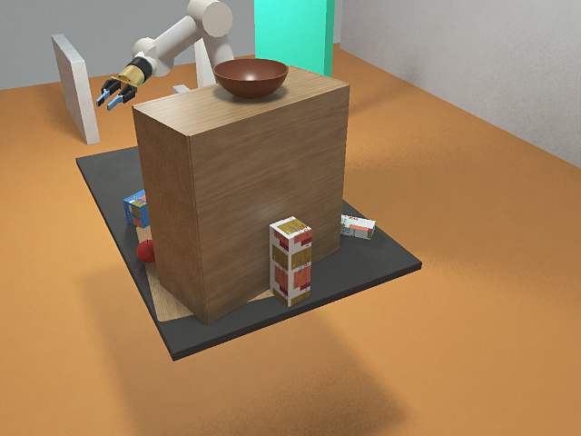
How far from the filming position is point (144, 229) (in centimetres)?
158.9

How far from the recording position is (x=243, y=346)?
7.655 feet

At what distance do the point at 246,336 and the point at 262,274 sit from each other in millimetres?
1137

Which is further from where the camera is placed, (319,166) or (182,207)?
(319,166)

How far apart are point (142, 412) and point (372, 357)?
0.946 metres

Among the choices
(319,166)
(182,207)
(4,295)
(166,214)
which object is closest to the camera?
(182,207)

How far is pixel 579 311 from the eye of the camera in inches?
100.07

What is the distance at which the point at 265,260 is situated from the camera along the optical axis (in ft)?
4.282

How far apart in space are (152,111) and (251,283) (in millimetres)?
463

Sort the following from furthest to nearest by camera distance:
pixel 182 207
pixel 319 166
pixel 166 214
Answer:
pixel 319 166
pixel 166 214
pixel 182 207

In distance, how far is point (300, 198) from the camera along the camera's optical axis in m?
1.303

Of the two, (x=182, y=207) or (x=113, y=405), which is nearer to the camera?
(x=182, y=207)

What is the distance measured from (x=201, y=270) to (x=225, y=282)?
0.277 feet

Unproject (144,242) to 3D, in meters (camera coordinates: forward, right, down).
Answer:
(1.433, -0.384, 0.063)

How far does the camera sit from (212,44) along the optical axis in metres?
1.686

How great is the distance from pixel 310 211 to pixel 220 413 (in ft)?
3.497

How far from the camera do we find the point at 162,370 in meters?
2.218

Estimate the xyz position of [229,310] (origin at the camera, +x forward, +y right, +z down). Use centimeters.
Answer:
(128.5, -14.5, 21.8)

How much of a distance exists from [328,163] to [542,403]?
143.7cm

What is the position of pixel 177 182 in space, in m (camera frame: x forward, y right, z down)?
(1.100, -0.229, -0.073)

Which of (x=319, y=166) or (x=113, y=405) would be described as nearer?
(x=319, y=166)

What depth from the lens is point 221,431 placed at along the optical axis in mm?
1976

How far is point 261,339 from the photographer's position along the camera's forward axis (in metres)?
2.371
